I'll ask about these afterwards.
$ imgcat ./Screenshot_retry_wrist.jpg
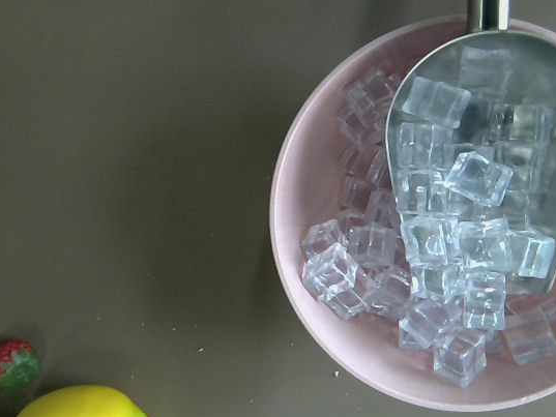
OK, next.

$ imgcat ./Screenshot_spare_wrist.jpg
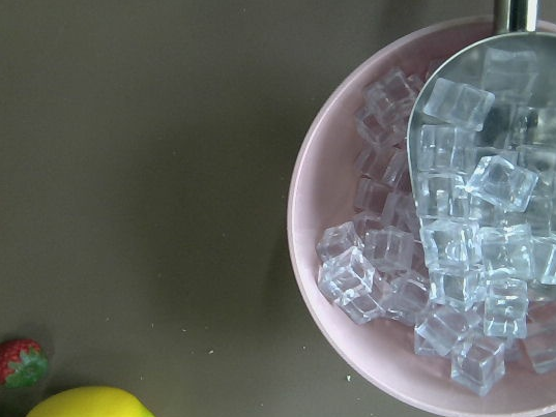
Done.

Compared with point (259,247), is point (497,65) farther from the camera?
No
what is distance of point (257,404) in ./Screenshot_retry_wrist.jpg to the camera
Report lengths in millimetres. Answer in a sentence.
Point (257,404) in ./Screenshot_retry_wrist.jpg lies at roughly 351 millimeters from the camera.
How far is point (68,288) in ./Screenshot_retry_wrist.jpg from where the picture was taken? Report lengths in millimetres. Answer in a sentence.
The depth of point (68,288) in ./Screenshot_retry_wrist.jpg is 356 millimeters.
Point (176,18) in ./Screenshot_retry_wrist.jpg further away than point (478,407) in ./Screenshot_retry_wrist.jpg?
Yes
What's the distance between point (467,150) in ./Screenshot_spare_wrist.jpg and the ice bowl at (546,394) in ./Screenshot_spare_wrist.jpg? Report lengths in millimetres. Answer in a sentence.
The distance of point (467,150) in ./Screenshot_spare_wrist.jpg from the ice bowl at (546,394) in ./Screenshot_spare_wrist.jpg is about 132 millimeters.
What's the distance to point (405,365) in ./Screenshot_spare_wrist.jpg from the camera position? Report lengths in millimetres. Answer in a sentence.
From the lens, point (405,365) in ./Screenshot_spare_wrist.jpg is about 272 millimeters away.
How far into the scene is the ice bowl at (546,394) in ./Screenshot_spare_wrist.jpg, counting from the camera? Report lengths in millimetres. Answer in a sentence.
From where the picture was taken, the ice bowl at (546,394) in ./Screenshot_spare_wrist.jpg is about 243 millimeters away.
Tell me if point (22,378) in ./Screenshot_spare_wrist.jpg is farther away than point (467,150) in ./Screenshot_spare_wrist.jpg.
Yes
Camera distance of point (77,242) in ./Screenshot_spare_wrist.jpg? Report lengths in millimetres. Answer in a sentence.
The z-distance from the camera to point (77,242) in ./Screenshot_spare_wrist.jpg is 350 millimeters.
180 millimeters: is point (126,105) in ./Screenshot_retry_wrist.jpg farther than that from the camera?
Yes
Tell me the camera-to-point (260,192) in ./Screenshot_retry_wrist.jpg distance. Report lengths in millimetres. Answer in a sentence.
Point (260,192) in ./Screenshot_retry_wrist.jpg appears at a camera distance of 342 millimeters.
